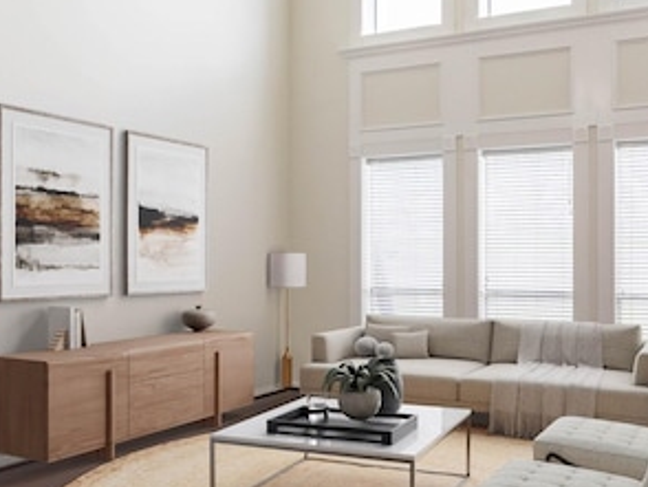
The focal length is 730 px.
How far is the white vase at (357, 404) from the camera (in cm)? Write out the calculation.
Edges: (338, 403), (382, 403)
True size ~ 22.6 cm
Apparent size = 382 - 338 = 44 px
Distance from the camera = focal length * true size / apparent size = 730 * 22.6 / 44 = 375.0 cm
